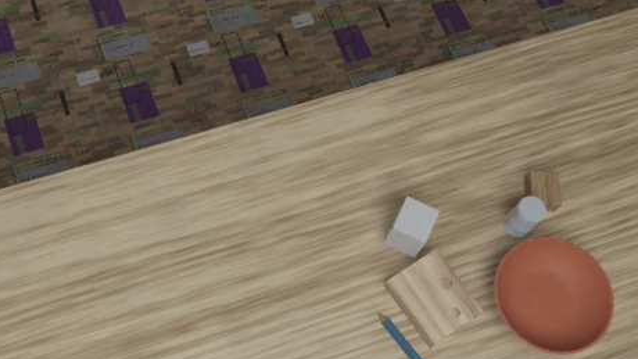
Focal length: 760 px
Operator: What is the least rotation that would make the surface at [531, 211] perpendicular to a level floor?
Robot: approximately 89 deg
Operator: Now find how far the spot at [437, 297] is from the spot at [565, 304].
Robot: approximately 15 centimetres
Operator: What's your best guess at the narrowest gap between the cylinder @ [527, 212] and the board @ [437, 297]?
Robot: approximately 9 centimetres
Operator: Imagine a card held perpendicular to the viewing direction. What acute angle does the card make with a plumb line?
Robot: approximately 64 deg
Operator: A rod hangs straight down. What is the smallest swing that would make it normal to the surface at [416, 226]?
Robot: approximately 0 deg
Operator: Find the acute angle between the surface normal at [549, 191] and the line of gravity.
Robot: approximately 0 deg
